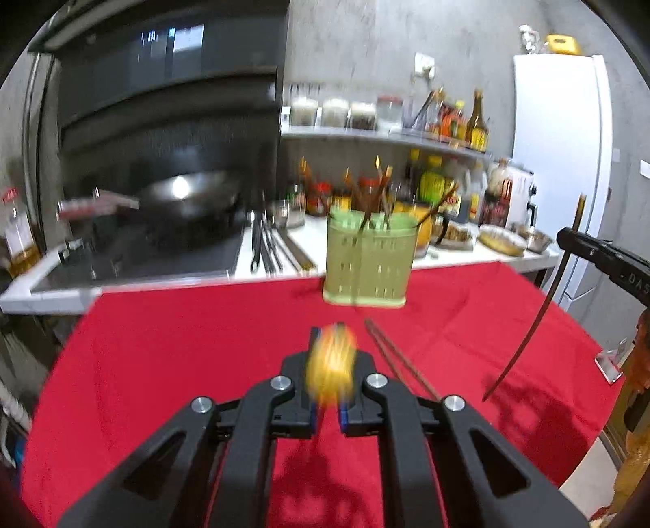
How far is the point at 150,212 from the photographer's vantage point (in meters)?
0.43

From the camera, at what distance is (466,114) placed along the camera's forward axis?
0.76 metres

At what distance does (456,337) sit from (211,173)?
2.569ft

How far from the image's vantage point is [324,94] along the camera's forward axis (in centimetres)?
66.7

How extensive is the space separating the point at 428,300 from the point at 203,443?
42.8 centimetres

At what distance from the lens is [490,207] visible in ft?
2.50

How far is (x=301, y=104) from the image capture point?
58.7 cm

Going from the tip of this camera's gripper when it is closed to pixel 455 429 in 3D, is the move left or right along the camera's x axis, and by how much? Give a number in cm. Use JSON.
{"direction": "right", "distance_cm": 3.4}

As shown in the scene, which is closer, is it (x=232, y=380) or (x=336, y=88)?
(x=232, y=380)

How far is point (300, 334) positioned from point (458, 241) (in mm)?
529

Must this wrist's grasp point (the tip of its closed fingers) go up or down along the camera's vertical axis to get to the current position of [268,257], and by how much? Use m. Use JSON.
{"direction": "up", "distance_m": 0.070}

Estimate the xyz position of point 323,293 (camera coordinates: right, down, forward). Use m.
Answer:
(-0.001, 0.033, 0.422)

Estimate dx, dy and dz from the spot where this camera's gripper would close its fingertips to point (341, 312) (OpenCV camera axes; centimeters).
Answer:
(2.7, 2.5, 25.5)

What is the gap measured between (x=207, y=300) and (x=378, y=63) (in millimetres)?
902

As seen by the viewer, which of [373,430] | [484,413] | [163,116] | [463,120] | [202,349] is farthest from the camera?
[463,120]

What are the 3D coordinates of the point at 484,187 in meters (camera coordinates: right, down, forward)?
(0.638, -0.347, 0.811)

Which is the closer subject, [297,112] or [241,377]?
[241,377]

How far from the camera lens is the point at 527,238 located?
69.0cm

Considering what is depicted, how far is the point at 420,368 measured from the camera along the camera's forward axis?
0.29m

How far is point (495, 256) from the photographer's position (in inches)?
24.47

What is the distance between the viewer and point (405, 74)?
659 mm

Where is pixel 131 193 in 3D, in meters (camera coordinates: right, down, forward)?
(-0.685, -0.285, 0.660)

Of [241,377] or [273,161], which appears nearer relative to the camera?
[241,377]

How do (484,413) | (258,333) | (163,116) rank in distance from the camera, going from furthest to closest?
(163,116) → (258,333) → (484,413)

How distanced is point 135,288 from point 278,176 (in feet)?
1.87

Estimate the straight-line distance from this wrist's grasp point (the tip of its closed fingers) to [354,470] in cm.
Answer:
15.5

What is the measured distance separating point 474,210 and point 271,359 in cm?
94.6
